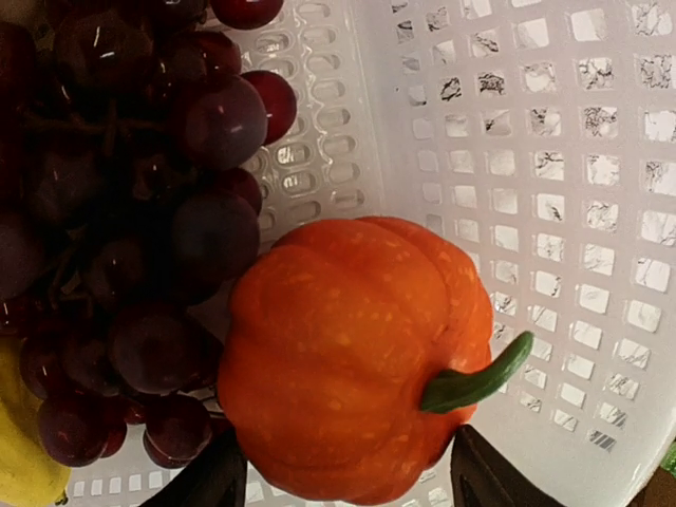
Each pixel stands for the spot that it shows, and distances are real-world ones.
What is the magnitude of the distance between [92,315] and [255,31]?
0.099m

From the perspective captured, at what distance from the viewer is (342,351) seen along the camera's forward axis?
66 millimetres

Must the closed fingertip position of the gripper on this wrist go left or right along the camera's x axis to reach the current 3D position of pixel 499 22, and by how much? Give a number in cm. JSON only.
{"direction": "right", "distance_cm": 3.9}

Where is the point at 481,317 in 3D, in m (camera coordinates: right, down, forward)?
(0.036, 0.015, 0.087)

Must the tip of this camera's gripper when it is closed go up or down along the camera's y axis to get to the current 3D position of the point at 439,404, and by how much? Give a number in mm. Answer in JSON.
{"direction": "up", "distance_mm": 22}

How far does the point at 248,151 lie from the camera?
70mm

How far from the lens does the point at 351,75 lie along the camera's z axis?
0.372ft

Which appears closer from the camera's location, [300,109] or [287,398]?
[287,398]

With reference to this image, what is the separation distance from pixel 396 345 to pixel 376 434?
20mm

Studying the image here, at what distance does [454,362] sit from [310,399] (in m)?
0.037

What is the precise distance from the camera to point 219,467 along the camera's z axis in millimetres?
73

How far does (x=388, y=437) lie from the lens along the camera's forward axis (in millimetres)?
72

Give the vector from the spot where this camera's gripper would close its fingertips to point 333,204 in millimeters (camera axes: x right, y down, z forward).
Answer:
(-5, -73, 33)

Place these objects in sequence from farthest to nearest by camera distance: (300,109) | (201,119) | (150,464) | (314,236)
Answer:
(150,464)
(300,109)
(314,236)
(201,119)

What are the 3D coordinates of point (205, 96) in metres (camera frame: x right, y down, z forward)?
(-0.027, -0.031, 0.060)

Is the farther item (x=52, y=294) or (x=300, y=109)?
(x=300, y=109)

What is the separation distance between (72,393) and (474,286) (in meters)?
0.108

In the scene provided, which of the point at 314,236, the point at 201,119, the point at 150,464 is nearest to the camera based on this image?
the point at 201,119

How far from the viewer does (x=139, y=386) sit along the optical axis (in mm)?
65

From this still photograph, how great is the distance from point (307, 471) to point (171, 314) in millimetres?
46

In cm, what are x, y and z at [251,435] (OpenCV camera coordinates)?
(-2.1, 3.9, 7.1)

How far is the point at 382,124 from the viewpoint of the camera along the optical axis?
122mm

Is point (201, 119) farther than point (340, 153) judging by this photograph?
No

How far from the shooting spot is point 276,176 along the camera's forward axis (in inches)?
4.60

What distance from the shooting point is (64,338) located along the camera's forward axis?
66 millimetres

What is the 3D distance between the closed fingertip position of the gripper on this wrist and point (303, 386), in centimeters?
4.0
